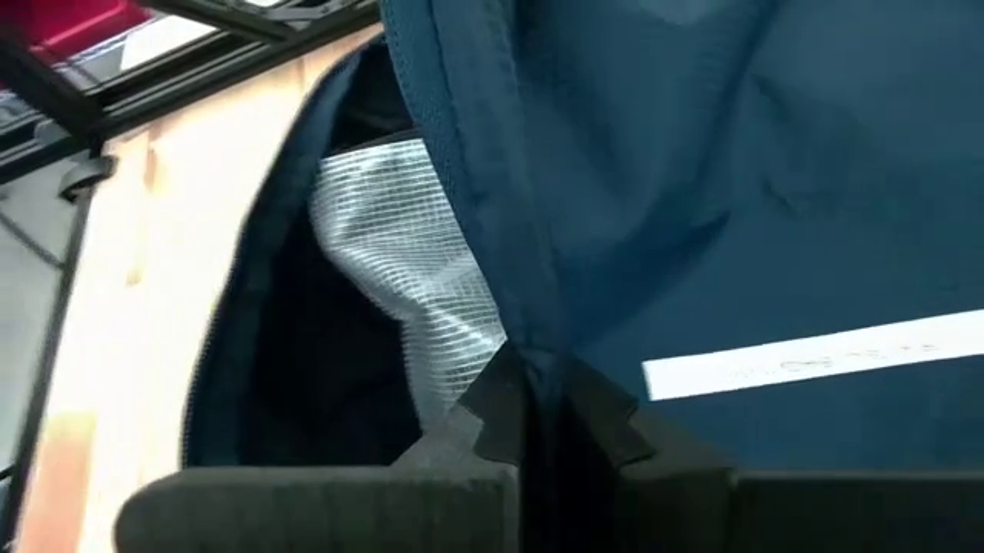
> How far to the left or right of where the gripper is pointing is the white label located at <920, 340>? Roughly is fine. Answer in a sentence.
I'd say 13cm right.
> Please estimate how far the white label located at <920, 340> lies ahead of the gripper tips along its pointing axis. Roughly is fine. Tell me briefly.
About 5cm along the axis.
